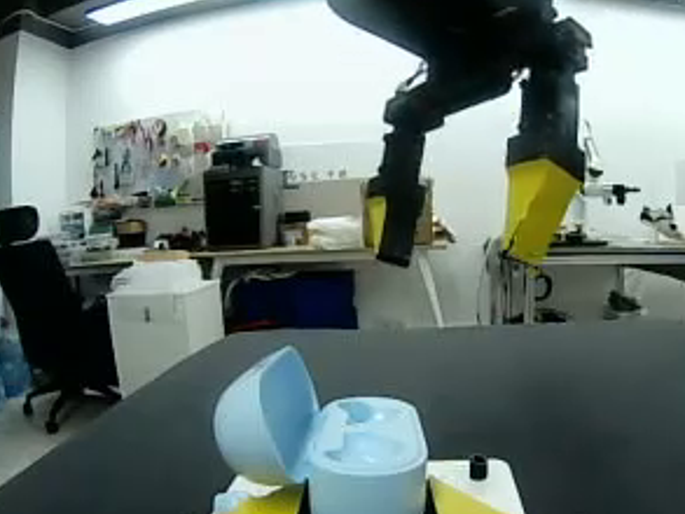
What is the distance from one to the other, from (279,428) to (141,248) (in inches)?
125.45

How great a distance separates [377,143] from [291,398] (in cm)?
303.9

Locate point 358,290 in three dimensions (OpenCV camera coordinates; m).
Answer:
(0.100, 0.207, 3.014)

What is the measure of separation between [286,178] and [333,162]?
0.317 meters

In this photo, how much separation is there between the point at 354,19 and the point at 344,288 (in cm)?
260.4

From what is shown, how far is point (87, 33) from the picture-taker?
3374 millimetres

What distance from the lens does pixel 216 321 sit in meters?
2.393

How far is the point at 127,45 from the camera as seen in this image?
132.18 inches

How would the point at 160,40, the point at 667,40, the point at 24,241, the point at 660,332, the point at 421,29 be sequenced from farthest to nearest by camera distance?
the point at 160,40 > the point at 667,40 > the point at 24,241 > the point at 660,332 > the point at 421,29

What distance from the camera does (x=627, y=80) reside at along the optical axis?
273.1cm

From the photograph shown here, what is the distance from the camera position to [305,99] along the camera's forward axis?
312.6cm

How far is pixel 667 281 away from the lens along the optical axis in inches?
101.98

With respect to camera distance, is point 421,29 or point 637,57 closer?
point 421,29

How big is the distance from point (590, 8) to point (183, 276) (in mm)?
3049

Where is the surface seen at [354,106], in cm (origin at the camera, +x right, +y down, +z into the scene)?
(6.6, -97.0, 307.0)

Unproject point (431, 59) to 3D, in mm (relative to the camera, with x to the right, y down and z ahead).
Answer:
(44, -102, 237)

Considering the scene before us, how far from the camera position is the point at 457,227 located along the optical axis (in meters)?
2.978

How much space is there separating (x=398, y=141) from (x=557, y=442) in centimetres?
22.4

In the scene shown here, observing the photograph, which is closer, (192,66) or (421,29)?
(421,29)

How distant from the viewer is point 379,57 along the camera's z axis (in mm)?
3031

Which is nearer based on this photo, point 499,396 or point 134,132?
point 499,396

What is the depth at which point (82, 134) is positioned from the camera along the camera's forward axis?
11.272 ft

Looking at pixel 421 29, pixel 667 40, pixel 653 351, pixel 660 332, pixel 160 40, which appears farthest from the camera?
pixel 160 40
